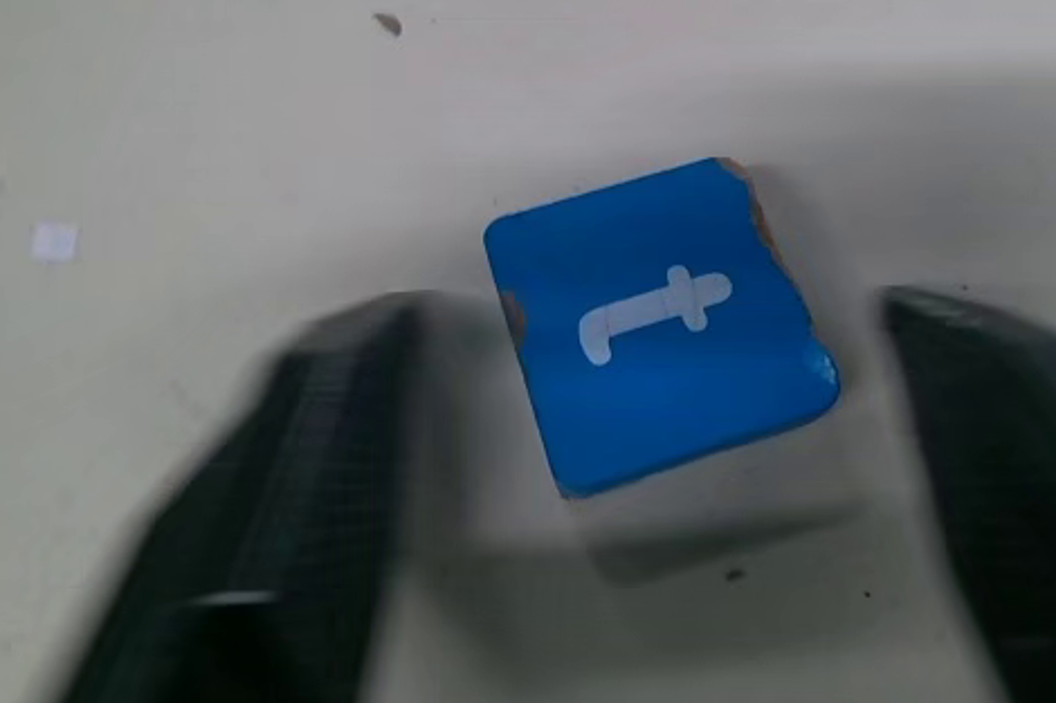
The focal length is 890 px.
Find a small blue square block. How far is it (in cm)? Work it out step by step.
Location: (668, 349)
Endpoints: (623, 185), (704, 454)
Apparent span = √((704 − 623)² + (454 − 185)²) = 281 px
Physical span ≈ 3.1 cm
Distance from the camera = focal length × physical span ÷ apparent span = 890 × 3.1 ÷ 281 = 9.8 cm
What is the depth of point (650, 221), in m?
0.098
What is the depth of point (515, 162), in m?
0.108
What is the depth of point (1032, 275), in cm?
10.4
